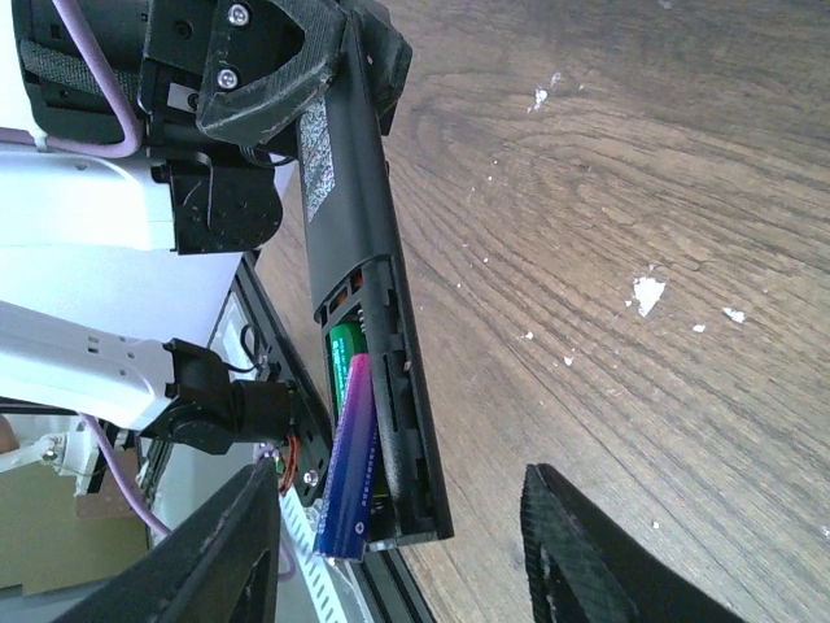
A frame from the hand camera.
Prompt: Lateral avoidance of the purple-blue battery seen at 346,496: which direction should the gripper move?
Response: right

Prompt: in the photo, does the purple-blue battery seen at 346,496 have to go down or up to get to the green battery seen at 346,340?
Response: up

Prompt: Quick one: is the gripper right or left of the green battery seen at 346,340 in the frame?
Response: right

